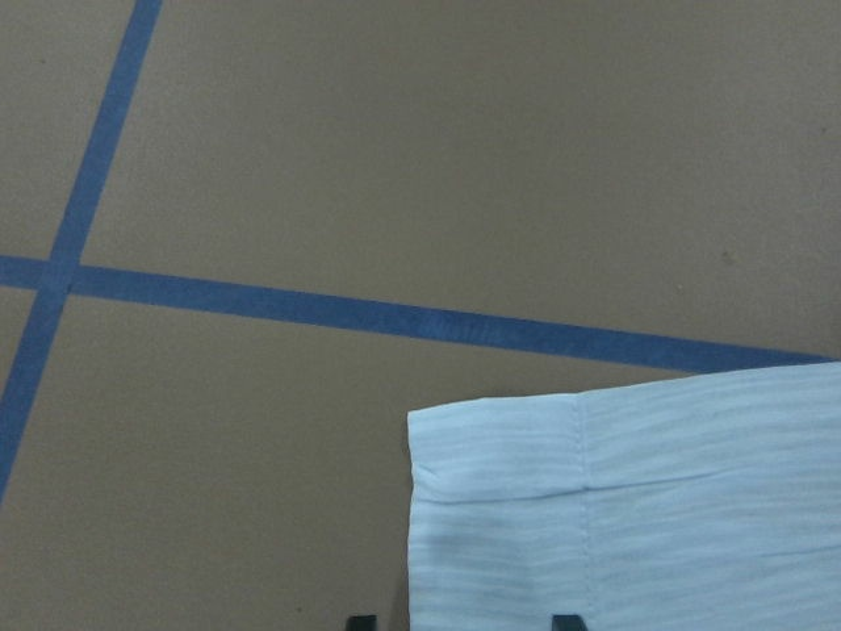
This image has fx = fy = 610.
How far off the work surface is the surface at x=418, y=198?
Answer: 0.000 m
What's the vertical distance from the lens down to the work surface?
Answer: 0.177 m
